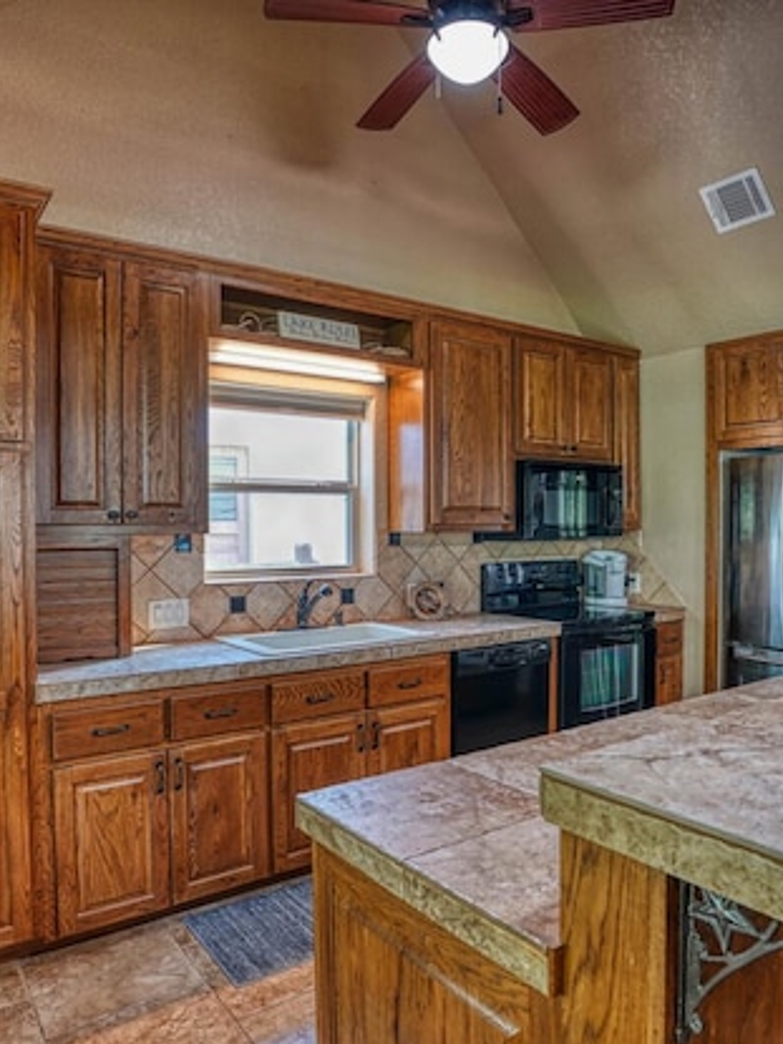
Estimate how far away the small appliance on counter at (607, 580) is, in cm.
458.2
